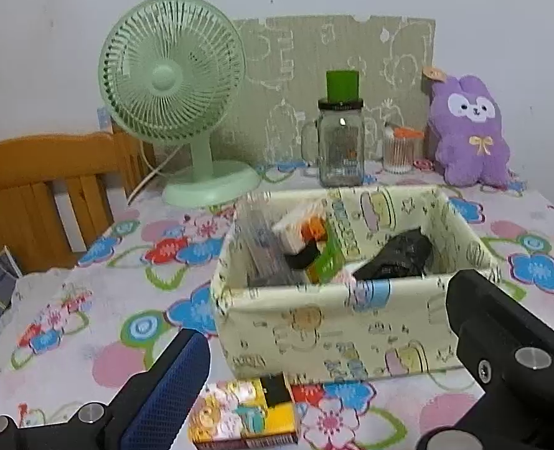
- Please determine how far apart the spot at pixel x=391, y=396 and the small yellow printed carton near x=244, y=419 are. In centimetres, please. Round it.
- Roughly 11 centimetres
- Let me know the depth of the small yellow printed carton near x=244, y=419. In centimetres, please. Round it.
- Roughly 23 centimetres
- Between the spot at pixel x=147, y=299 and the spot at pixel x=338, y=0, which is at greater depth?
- The spot at pixel x=338, y=0
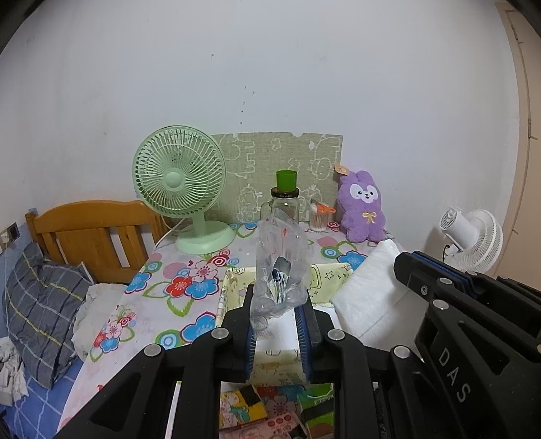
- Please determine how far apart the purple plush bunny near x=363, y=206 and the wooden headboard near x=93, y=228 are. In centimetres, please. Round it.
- Roughly 96 centimetres
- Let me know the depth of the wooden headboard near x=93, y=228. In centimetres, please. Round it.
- Roughly 67 centimetres
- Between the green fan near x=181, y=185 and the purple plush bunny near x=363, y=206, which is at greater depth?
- The purple plush bunny
